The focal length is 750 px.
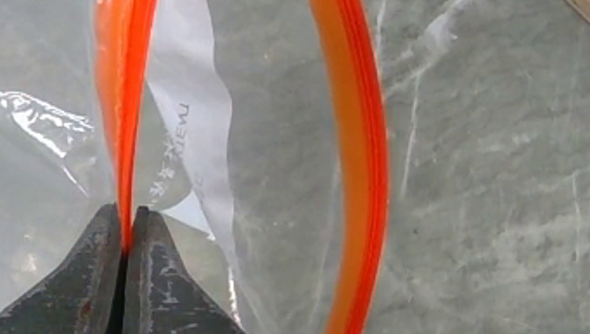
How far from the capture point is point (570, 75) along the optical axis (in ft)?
1.194

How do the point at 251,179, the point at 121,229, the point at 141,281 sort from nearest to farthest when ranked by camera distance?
1. the point at 141,281
2. the point at 121,229
3. the point at 251,179

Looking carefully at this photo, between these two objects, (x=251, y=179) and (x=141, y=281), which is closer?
(x=141, y=281)

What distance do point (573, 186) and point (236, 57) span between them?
16.1 centimetres

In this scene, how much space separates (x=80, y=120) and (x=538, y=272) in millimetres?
217

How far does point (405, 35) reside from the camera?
0.363 m

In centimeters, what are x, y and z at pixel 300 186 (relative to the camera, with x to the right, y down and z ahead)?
(0.1, 0.8, 34.9)

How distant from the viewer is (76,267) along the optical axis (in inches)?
4.13

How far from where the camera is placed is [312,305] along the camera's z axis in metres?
0.341

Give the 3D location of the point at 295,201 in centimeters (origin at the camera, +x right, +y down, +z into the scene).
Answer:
(-0.1, 1.6, 34.7)

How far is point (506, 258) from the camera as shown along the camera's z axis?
0.349 m

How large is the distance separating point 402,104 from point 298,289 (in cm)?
9.7

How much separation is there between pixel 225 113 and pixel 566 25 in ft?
0.533

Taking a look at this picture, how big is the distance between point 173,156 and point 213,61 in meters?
0.050

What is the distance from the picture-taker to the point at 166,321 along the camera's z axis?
0.088 m

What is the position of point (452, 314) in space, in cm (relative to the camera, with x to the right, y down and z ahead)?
(6.6, 6.4, 34.4)

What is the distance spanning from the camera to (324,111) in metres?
0.354

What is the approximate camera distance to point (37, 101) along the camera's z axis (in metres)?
0.347

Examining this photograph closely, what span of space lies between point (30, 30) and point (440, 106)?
200mm

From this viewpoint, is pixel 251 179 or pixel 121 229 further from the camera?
pixel 251 179

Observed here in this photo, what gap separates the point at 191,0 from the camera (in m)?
0.359

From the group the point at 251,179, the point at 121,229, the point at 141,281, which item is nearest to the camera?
the point at 141,281

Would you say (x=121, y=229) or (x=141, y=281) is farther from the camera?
(x=121, y=229)
